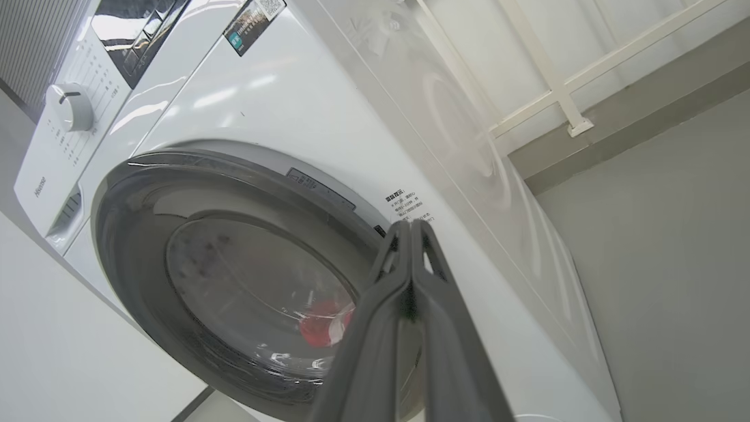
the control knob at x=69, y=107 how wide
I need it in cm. 4.3 centimeters.
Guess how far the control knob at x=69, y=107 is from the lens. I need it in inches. 14.2 inches.
